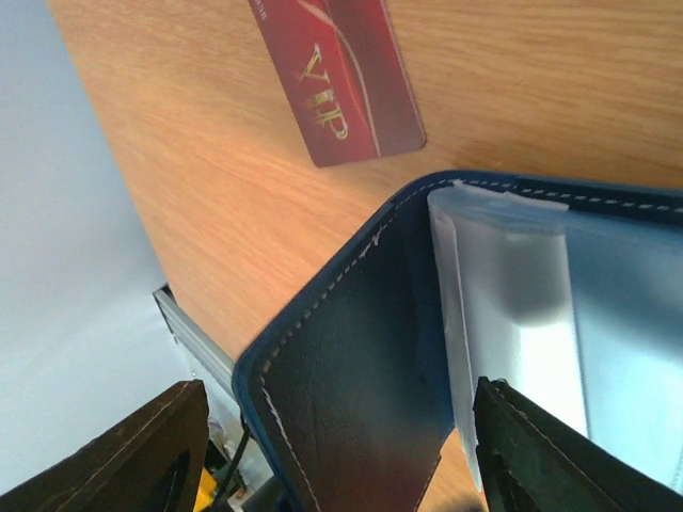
Is the red VIP card positioned less than 0.06 m from the arm's fingertips? Reply YES or NO.

NO.

how far do the fingers have to go forward to get to the card holder at pixel <343, 386>

Around 0.007 m.

